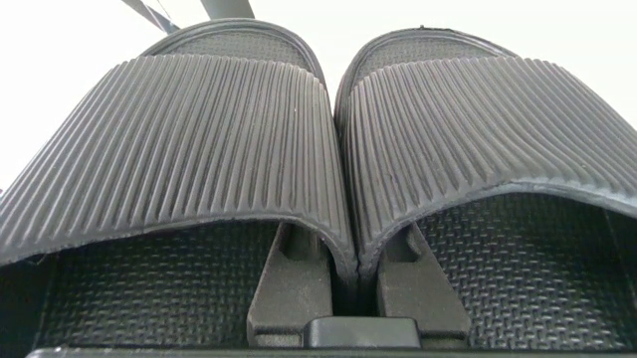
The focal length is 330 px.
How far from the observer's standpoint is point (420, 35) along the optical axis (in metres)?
0.125

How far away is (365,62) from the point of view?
4.50 inches

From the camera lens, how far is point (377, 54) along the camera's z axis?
0.118m

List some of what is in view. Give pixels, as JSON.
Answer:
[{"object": "ribbed black slippers", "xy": [318, 148]}]

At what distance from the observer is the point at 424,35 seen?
12.5 centimetres
